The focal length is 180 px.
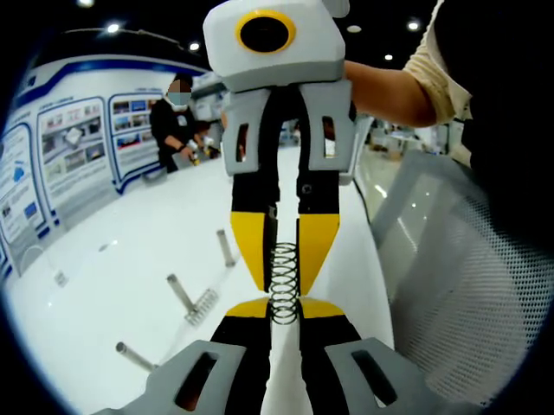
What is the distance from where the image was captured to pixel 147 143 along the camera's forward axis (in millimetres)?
1832

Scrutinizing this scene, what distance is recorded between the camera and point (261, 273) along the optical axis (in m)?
0.098

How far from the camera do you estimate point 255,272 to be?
0.099 meters

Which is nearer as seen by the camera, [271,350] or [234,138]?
[234,138]

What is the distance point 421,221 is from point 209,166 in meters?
1.159

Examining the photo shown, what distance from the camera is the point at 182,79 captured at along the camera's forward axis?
3.557 feet

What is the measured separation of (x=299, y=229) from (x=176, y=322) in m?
0.191

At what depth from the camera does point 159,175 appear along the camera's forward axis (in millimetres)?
888

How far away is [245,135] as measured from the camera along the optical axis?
0.109 metres

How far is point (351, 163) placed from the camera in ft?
0.295

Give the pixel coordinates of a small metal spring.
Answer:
(283, 280)

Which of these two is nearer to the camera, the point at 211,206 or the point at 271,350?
the point at 271,350

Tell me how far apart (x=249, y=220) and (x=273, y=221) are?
15 millimetres

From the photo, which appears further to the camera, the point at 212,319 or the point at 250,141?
the point at 212,319

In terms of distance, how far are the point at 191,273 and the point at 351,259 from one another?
0.775 ft

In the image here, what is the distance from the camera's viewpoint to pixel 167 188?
2.472 ft

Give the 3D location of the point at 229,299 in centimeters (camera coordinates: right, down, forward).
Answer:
(-6.1, 10.5, 19.9)

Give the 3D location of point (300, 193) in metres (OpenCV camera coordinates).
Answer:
(0.011, -0.010, 0.094)
